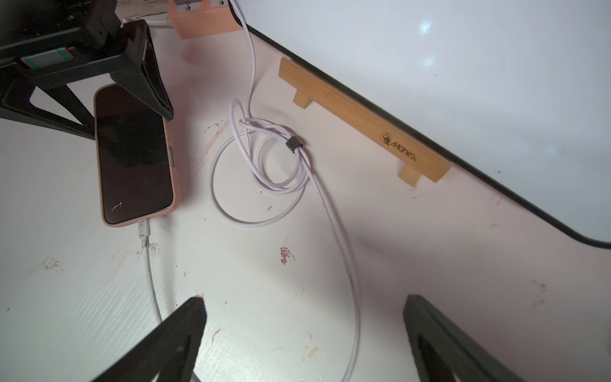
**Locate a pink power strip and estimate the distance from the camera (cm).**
<204, 16>, 32 centimetres

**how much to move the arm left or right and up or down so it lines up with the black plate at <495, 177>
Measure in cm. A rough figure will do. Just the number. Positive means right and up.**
not visible

